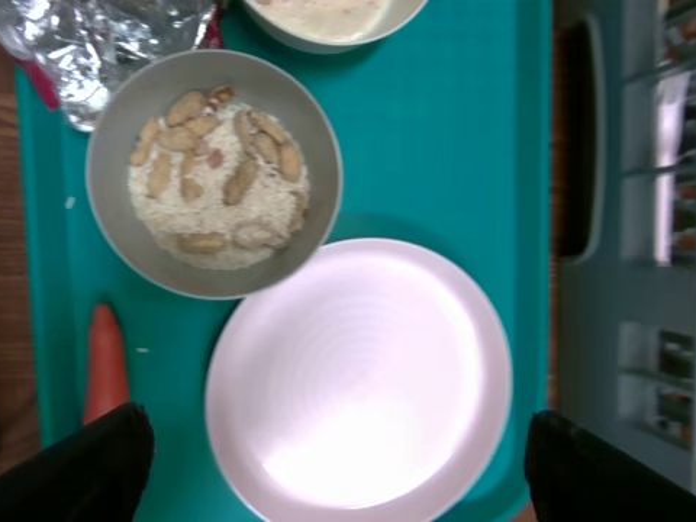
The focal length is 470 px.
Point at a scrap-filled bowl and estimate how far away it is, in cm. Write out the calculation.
Pixel: (192, 71)
Endpoints: (124, 84), (302, 262)
Span in the image = sqrt((302 - 124)^2 + (262 - 84)^2) = 252 px
Actual span ≈ 11.9 cm
Depth = focal length * actual span / span in the image = 470 * 11.9 / 252 = 22.2 cm
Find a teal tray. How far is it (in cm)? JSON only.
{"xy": [434, 96], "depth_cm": 29.4}
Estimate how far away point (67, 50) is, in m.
0.226
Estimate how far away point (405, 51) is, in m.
0.288
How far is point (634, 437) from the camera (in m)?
0.273
